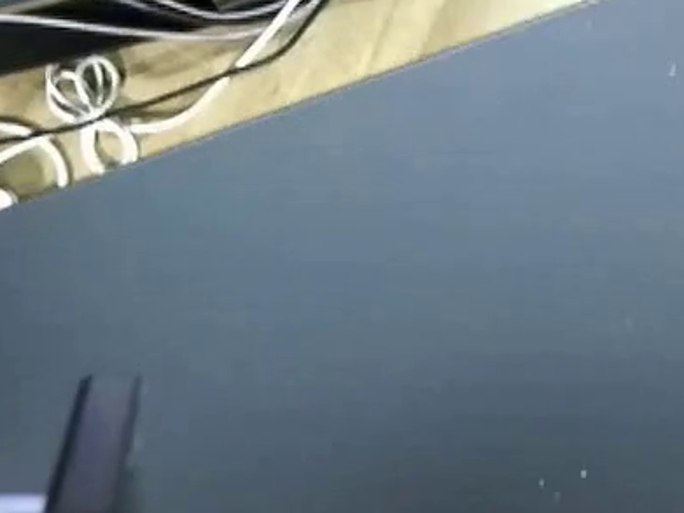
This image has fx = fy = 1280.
- closer to viewer the spot at [408, 324] vs the spot at [25, 109]: The spot at [408, 324].
- the spot at [593, 195] range from camera: 60.0 centimeters.
- the spot at [266, 379] depth estimate: 60.1 centimeters.
